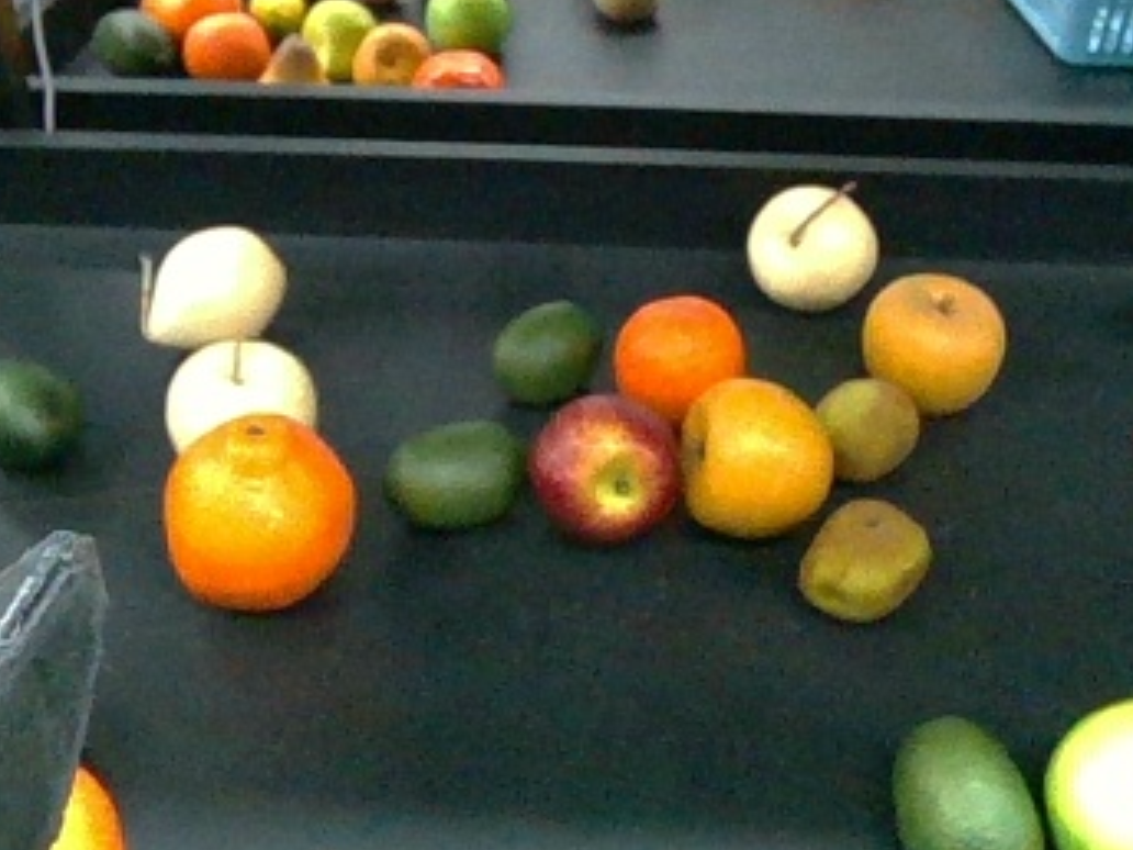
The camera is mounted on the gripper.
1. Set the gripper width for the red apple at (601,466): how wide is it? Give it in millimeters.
Around 79 mm across.
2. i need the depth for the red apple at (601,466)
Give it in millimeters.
Estimated at 677 mm.
